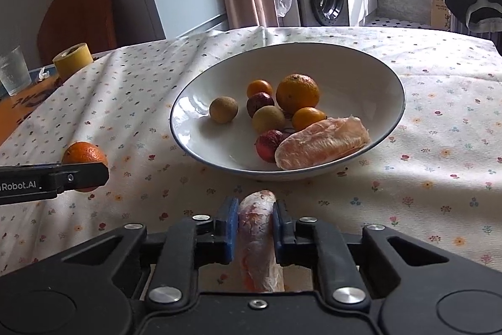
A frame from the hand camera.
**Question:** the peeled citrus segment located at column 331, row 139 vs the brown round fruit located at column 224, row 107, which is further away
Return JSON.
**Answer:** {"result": "brown round fruit"}

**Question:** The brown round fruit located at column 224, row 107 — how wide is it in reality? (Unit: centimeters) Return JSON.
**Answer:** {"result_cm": 2.7}

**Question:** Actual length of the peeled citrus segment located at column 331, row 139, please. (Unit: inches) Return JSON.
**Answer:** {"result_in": 2.9}

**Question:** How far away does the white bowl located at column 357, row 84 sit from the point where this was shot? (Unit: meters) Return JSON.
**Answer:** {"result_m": 0.296}

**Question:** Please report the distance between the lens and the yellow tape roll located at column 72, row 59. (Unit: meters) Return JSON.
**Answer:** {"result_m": 0.523}

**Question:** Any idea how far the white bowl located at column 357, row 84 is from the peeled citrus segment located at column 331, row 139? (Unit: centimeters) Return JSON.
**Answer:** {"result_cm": 9.5}

